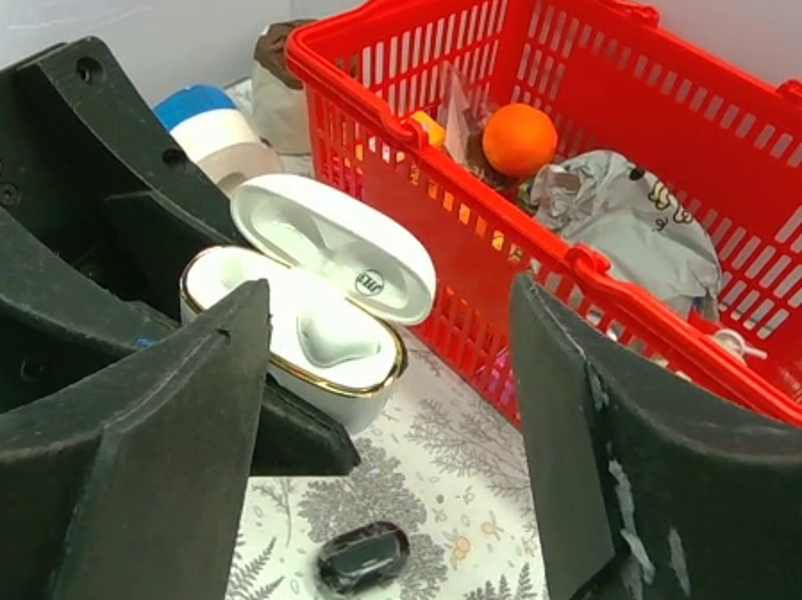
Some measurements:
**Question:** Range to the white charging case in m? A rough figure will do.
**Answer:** 0.17 m.

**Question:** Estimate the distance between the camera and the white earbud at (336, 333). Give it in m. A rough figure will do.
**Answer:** 0.15 m.

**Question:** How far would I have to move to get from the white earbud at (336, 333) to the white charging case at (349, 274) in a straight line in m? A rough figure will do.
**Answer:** 0.02 m.

